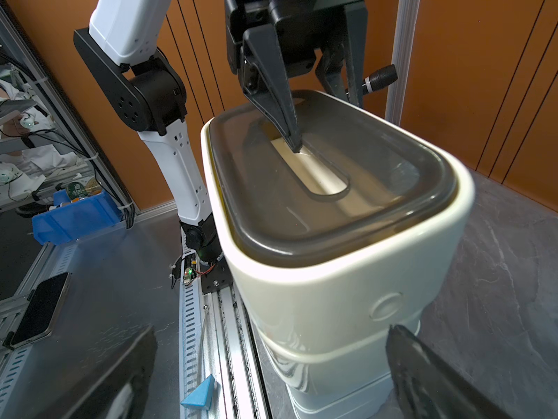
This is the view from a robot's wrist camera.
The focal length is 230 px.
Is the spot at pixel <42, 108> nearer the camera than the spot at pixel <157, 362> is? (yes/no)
no
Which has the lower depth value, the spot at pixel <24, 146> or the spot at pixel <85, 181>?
spot at pixel <24, 146>
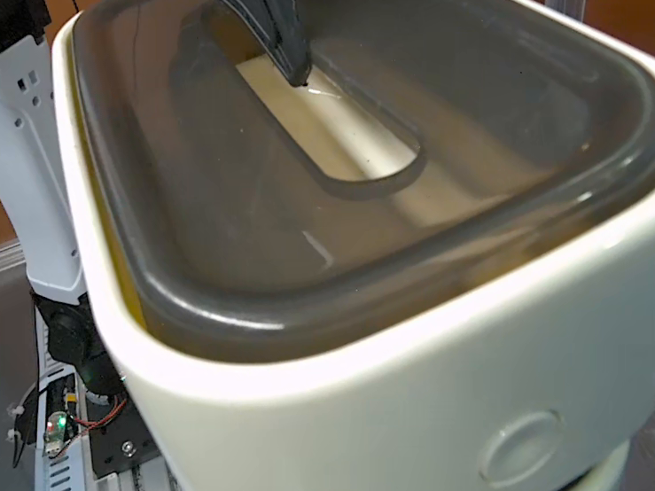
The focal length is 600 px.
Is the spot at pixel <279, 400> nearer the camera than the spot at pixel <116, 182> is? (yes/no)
yes
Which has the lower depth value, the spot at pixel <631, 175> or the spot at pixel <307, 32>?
spot at pixel <631, 175>
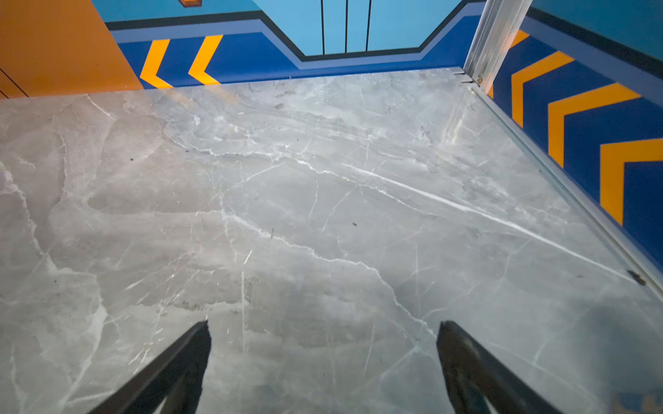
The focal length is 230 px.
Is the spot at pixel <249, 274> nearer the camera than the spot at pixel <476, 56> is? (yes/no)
yes
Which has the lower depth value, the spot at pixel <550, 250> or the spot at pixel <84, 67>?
spot at pixel <550, 250>
